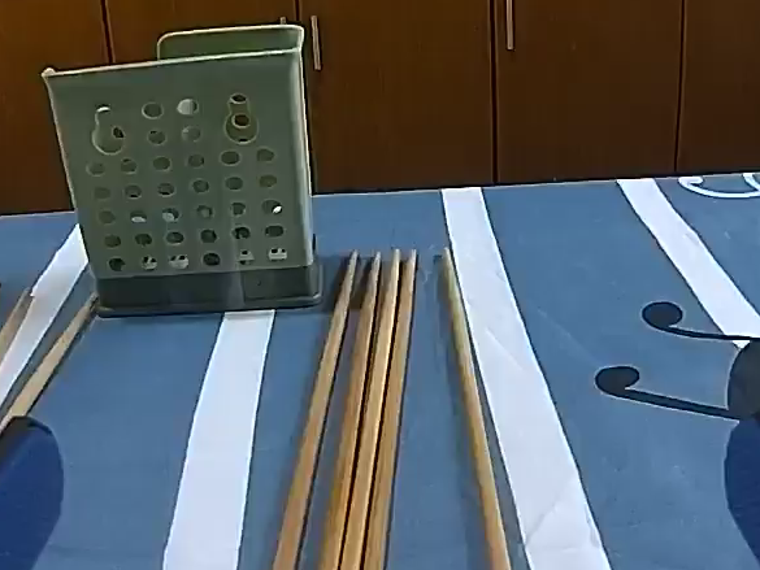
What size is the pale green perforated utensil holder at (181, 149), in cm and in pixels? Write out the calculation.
Physical size ≈ 15.5 cm
Opposite edges: (171, 34), (191, 310)
Apparent size = √((191 − 171)² + (310 − 34)²) = 277 px
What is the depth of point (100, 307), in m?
0.431
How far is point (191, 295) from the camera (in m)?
0.430
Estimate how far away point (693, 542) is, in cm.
26.0
